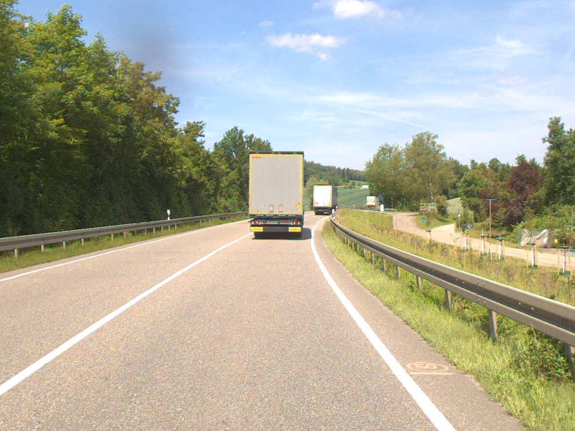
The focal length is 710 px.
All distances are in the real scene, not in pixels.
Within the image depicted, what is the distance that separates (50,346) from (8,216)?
18568 mm

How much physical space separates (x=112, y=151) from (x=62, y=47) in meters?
8.08

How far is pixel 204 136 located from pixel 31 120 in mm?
36599

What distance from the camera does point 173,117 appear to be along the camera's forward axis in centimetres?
4774

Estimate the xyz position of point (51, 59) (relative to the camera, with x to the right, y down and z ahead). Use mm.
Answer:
(-10205, -6465, 30814)

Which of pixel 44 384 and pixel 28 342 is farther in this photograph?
pixel 28 342

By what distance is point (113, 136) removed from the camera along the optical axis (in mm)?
38262

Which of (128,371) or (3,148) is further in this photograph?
(3,148)

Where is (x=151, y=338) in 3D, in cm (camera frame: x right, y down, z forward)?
(-161, 138, 841)

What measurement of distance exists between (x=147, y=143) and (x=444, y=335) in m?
37.1

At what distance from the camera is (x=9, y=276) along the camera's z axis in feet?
51.3

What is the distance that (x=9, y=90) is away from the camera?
26.9 meters

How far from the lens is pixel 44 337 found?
8486 mm

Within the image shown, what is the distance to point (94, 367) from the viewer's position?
689cm

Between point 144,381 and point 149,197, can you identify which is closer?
point 144,381

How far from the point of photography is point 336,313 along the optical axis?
10.5 metres

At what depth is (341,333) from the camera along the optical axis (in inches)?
346

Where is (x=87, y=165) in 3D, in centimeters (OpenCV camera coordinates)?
(-994, -237, 3542)

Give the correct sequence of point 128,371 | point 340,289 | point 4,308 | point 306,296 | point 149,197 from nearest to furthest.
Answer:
point 128,371
point 4,308
point 306,296
point 340,289
point 149,197

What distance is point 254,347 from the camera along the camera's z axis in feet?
26.0

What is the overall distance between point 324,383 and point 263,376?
60cm

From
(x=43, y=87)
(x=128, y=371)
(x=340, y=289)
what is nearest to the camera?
(x=128, y=371)

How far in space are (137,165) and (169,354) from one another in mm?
35463
